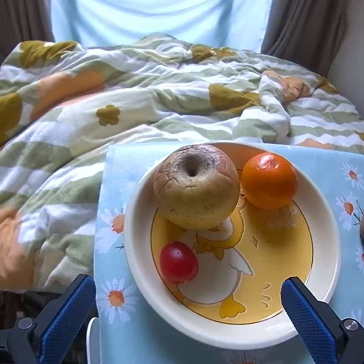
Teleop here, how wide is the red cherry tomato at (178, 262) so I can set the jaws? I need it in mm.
Approximately 30 mm.

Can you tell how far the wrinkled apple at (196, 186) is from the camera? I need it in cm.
Approximately 15.6 cm.

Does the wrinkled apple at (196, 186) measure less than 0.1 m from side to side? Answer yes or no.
Yes.

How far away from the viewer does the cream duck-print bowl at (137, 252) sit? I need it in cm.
Approximately 16.5 cm.

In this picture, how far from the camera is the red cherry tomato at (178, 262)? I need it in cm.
Approximately 16.4 cm.

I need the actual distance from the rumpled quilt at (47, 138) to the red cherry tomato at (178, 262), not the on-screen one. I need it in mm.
Approximately 510 mm.

